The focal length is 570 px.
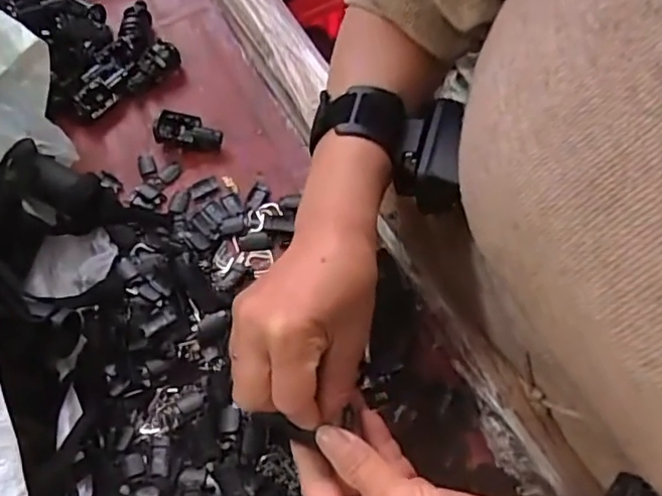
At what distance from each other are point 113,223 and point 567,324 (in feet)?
1.004

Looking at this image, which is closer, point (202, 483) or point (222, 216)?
point (202, 483)

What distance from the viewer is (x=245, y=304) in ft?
0.940

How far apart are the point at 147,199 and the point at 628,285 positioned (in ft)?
1.073

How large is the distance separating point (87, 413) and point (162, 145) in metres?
0.218

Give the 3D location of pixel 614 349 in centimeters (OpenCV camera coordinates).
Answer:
(9.2, 3.5, 21.7)

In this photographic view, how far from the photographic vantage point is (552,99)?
226 mm

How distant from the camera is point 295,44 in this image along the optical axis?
48.7 cm

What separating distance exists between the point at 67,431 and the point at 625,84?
12.93 inches

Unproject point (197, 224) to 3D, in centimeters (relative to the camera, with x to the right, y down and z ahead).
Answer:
(-10.4, -1.7, 41.7)

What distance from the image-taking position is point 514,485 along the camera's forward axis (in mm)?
355

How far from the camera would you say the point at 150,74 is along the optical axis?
1.543 ft

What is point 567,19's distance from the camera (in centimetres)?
22.5

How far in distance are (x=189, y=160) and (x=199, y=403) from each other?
194 millimetres

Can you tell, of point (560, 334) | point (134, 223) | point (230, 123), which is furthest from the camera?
point (230, 123)

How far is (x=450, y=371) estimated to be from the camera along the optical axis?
1.264 feet

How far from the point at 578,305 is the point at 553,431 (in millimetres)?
156

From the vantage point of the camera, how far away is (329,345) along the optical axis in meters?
0.295

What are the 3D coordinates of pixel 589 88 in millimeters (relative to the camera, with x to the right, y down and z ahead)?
(84, -54, 216)

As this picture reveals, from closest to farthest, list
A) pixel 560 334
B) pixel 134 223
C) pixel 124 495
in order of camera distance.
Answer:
pixel 560 334, pixel 124 495, pixel 134 223

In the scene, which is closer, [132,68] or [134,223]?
[134,223]

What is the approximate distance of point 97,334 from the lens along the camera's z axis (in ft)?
1.196
